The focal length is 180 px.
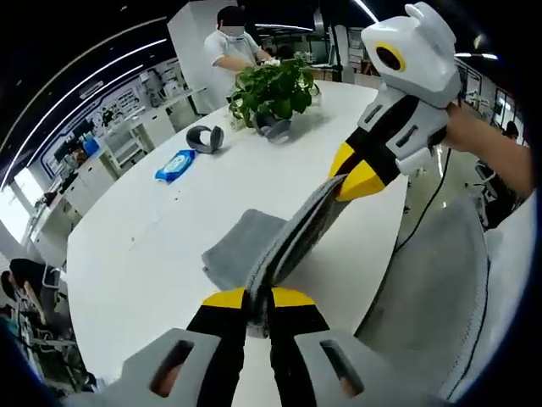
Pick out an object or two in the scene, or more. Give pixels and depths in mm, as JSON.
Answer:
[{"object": "white worktop", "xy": [152, 254], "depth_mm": 404}, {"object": "potted plant", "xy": [273, 91], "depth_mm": 565}, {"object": "grey towel", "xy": [279, 245], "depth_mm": 124}]

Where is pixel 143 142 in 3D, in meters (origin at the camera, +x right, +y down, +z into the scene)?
(-1.796, -0.958, 2.099)

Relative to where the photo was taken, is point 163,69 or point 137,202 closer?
point 137,202

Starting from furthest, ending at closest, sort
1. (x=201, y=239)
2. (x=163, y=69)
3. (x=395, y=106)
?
(x=163, y=69)
(x=201, y=239)
(x=395, y=106)

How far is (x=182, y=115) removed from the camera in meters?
3.404

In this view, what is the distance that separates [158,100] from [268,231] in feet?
11.561

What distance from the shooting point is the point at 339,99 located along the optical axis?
0.908 meters

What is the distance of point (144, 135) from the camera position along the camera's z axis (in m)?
2.057

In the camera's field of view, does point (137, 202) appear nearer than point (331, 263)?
No

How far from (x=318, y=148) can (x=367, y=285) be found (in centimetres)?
45.3

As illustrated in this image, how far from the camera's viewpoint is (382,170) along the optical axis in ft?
0.390

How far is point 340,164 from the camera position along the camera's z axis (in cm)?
15.6

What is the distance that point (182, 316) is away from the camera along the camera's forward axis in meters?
0.289

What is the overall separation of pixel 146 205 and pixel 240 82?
64.5cm

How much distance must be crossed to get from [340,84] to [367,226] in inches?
58.76

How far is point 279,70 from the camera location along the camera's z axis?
1.769ft

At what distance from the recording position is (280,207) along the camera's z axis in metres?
0.432

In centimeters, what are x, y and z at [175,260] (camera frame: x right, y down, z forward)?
(-21.4, 13.0, 38.1)
